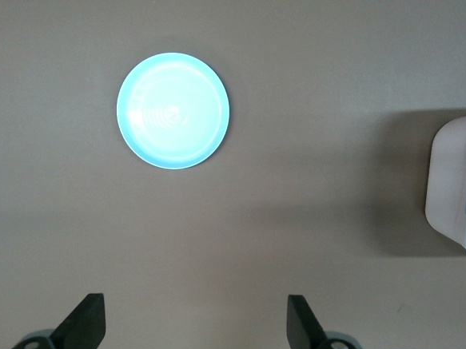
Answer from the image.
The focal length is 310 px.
**How far should the fingers shift up or down, in the wrist frame, to be in line with the blue plate at <173, 103>? Reply in plain English.**
Target offset 18.3 cm up.

**How much left-right adjustment before the fingers are lined up with the blue plate at <173, 103>? Reply in plain English.**
It comes to 6.0 cm left.

**What's the approach distance from the fingertips to the blue plate at <173, 103>? Reply in plain English.**
About 36.6 cm along the axis.

